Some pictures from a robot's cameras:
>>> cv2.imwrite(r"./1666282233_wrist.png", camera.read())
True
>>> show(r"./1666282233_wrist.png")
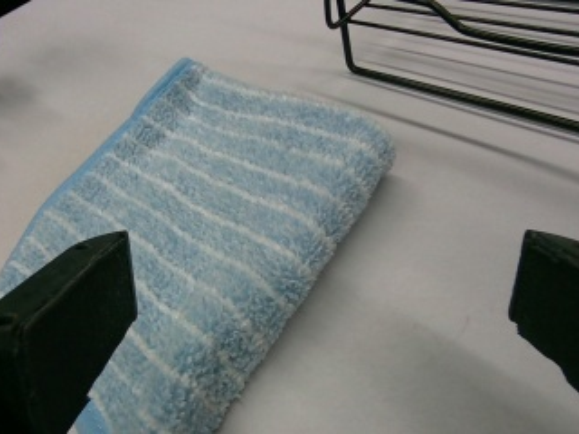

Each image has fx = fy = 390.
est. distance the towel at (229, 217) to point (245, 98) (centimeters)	7.0
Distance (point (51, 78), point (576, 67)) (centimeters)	38.2
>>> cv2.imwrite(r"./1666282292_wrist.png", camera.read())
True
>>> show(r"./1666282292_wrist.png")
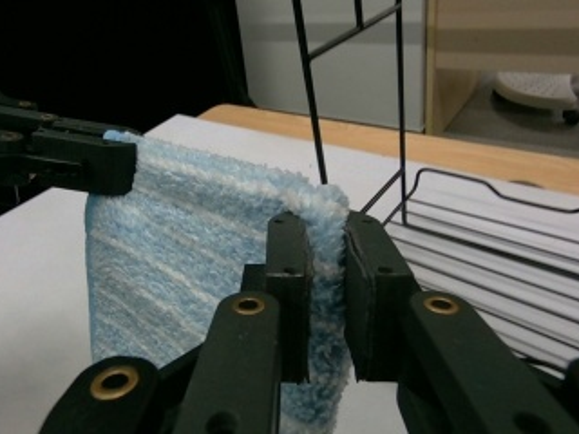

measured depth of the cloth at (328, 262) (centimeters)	9.6
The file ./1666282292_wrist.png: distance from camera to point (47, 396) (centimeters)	29.3
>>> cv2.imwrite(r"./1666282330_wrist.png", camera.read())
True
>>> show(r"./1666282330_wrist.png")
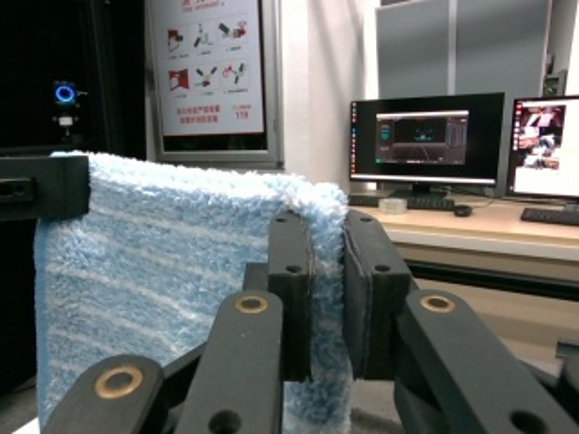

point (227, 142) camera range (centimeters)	157.3
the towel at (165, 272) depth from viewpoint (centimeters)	14.3
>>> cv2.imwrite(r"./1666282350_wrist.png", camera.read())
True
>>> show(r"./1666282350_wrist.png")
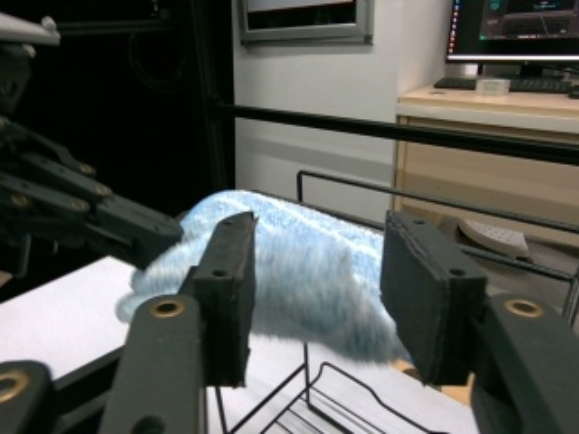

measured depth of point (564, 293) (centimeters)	153.5
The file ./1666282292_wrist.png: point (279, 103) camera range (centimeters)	199.8
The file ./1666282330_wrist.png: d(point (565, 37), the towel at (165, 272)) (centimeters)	421.1
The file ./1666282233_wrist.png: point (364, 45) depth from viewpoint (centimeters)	25.6
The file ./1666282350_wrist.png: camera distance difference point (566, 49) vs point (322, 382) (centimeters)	93.9
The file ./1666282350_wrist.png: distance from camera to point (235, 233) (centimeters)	9.3
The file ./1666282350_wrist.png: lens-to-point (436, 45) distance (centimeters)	155.3
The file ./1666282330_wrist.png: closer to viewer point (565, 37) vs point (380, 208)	point (380, 208)
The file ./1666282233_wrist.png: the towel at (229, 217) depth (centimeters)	16.2
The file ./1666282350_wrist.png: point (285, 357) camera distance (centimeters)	48.1
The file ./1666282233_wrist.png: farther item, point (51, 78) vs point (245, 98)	point (51, 78)
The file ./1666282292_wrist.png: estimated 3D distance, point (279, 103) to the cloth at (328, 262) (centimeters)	199.2
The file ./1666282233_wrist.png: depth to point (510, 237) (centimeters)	15.2
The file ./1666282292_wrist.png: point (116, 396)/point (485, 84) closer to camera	point (116, 396)
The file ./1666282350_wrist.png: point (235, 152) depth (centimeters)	208.4
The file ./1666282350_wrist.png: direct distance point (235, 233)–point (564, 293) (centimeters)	182.7
